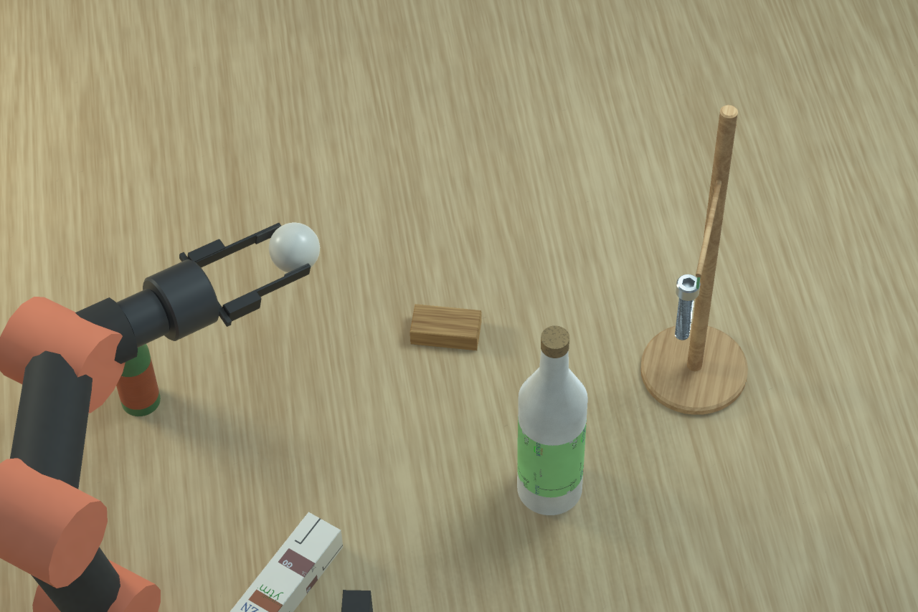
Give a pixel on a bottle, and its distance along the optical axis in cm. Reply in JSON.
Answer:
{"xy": [551, 430], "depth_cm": 216.8}

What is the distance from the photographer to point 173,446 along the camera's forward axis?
2.38 m

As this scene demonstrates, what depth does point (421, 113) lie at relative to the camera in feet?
8.82

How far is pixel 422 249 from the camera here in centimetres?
254.9

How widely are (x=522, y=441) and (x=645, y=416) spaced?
23.0 centimetres

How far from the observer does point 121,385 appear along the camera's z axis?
92.82 inches

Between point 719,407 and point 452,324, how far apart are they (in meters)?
0.34

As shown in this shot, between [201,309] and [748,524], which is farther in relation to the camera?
[748,524]

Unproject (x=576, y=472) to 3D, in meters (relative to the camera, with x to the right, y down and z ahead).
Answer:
(0.133, 0.189, 2.263)

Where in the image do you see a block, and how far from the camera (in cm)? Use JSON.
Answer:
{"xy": [445, 327], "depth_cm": 244.2}

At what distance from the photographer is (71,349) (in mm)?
2049

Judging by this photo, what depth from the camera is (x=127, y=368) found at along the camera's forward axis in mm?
2325

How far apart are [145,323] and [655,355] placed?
2.134 ft

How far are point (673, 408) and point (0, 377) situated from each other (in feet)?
2.68

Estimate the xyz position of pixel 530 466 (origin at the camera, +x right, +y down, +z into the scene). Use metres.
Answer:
(0.080, 0.181, 2.245)

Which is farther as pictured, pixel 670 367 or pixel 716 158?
pixel 670 367

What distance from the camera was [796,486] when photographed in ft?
7.65

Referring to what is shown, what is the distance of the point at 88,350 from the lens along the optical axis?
204.7 centimetres

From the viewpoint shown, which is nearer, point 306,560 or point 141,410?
point 306,560
